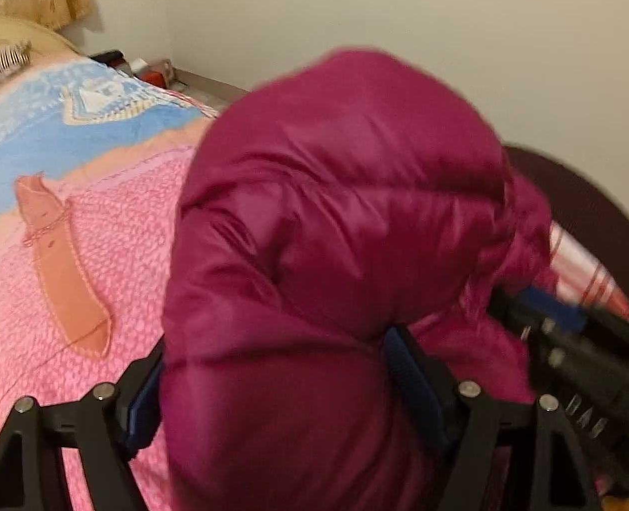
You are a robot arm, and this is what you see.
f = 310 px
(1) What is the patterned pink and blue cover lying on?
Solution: The patterned cover is lying on a bed.
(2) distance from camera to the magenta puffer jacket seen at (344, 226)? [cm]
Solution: Roughly 9.7 centimeters from the viewpoint.
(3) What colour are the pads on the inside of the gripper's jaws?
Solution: Dark blue
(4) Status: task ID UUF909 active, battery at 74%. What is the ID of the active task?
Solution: UUF909
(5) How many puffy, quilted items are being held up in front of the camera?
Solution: There is one puffy, quilted item.
